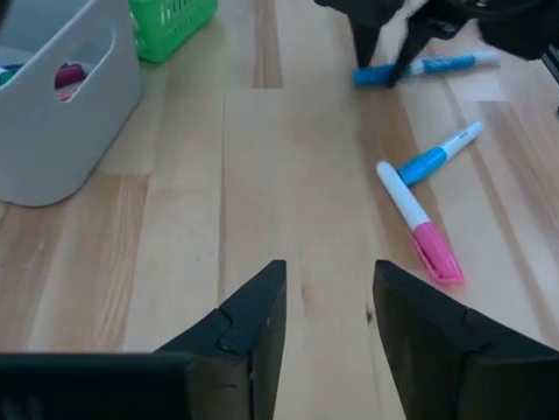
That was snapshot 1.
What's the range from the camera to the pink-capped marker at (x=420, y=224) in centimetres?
Maybe 21 cm.

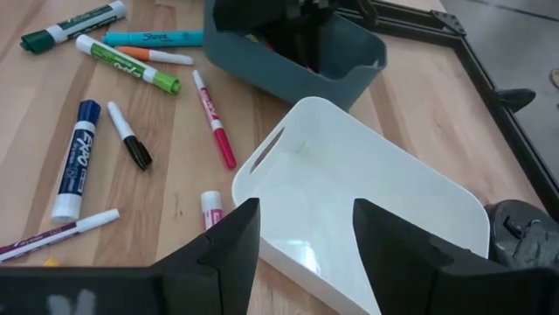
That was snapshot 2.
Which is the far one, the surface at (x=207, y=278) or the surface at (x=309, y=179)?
That would be the surface at (x=309, y=179).

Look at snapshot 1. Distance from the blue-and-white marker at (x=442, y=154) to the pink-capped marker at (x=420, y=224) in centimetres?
I get 6 cm.

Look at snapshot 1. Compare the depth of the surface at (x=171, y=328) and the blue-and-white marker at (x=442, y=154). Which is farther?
I think the blue-and-white marker at (x=442, y=154).

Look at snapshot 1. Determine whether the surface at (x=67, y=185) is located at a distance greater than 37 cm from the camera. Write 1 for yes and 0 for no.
0

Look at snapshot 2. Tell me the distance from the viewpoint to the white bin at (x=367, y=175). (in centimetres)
Maybe 30 cm.

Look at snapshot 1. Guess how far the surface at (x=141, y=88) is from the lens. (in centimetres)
Around 27 cm.

